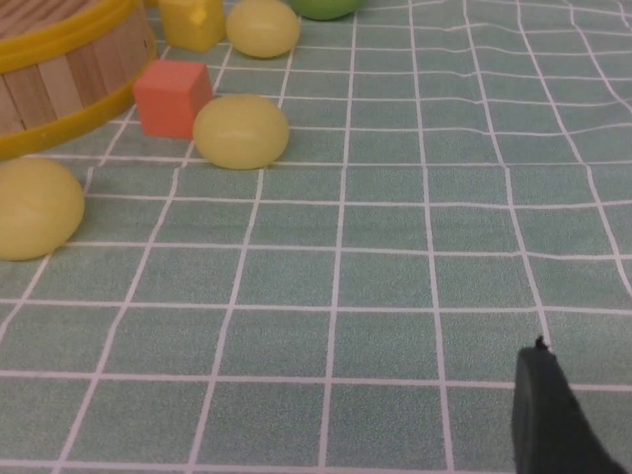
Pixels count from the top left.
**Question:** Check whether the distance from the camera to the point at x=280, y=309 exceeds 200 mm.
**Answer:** yep

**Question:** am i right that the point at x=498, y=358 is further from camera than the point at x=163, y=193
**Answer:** nope

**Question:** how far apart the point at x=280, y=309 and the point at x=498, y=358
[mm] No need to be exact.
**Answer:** 101 mm

